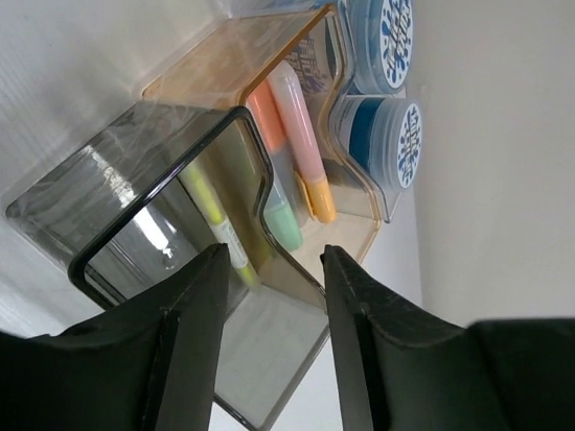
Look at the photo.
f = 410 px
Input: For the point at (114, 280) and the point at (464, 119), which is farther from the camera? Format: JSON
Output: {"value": "point at (464, 119)"}
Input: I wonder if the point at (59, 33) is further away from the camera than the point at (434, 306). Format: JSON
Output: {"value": false}
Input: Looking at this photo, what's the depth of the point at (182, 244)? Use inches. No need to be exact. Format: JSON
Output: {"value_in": 9}
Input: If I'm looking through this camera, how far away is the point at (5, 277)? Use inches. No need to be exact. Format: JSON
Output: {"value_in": 6}
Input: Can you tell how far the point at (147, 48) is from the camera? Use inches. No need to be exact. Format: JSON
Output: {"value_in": 7}
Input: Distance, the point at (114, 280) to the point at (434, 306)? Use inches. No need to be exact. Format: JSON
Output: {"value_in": 27}
